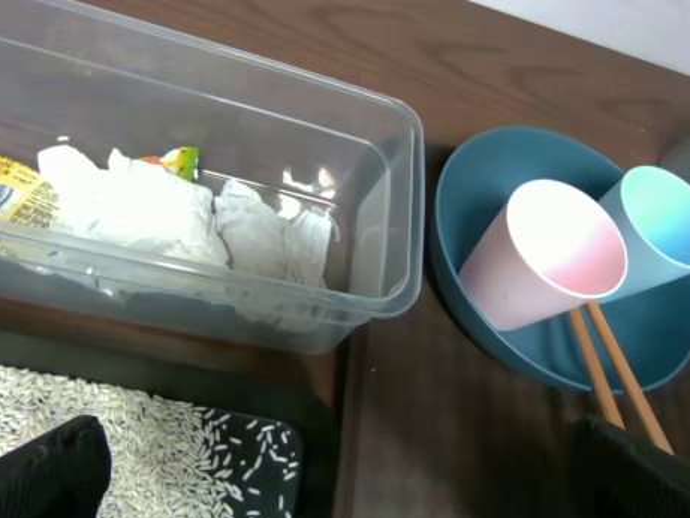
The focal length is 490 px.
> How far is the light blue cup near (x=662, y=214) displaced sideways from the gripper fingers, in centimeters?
right by 22.6 centimeters
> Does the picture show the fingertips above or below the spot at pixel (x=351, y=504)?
above
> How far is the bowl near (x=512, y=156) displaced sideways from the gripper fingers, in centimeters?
right by 13.8 centimeters
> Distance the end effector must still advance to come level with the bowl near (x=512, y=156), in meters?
0.307 meters
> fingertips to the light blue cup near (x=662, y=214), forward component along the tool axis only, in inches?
9.7 inches
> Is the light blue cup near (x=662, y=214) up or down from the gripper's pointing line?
down
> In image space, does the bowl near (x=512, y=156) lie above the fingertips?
yes
